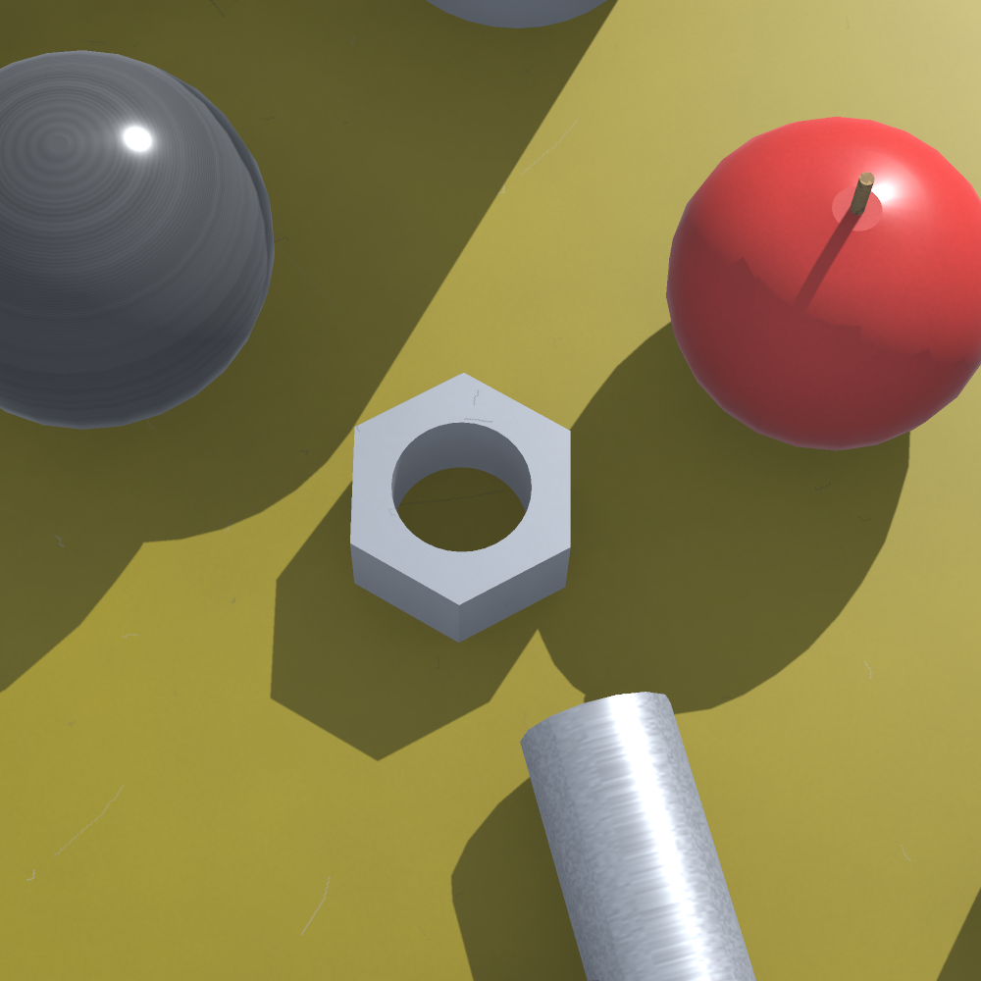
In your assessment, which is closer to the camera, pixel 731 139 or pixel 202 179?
pixel 202 179

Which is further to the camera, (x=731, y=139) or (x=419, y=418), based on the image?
(x=731, y=139)

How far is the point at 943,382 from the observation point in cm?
41.0

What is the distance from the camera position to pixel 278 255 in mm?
458

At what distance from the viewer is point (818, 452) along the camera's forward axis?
44.4 centimetres

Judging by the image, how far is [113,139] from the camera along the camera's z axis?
1.285 ft

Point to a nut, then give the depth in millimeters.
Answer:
[457, 440], 430 millimeters

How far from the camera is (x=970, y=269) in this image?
0.405 metres

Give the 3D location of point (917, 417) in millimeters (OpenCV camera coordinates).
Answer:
(75, -13, 416)

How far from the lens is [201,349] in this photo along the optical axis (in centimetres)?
40.6

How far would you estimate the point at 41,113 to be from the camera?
0.393 m

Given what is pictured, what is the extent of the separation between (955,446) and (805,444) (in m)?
0.038

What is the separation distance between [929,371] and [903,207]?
2.8 centimetres

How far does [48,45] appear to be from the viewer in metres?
0.475

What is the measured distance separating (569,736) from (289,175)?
134 mm

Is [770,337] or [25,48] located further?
[25,48]

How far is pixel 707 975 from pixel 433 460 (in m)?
0.110

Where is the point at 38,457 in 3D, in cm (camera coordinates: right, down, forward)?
(-8.4, -0.6, 44.1)
